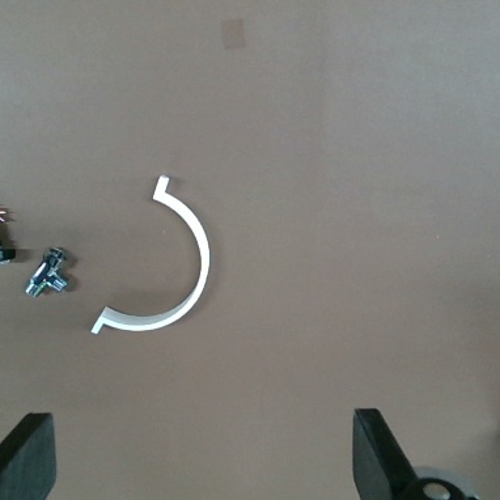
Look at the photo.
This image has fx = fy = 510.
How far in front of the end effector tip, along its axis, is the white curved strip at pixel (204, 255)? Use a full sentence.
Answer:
The along-axis distance from the fingertips to the white curved strip at pixel (204, 255) works out to 404 mm.
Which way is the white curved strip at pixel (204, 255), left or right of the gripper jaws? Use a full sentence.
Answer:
To line up with the white curved strip at pixel (204, 255), the gripper must shift left.
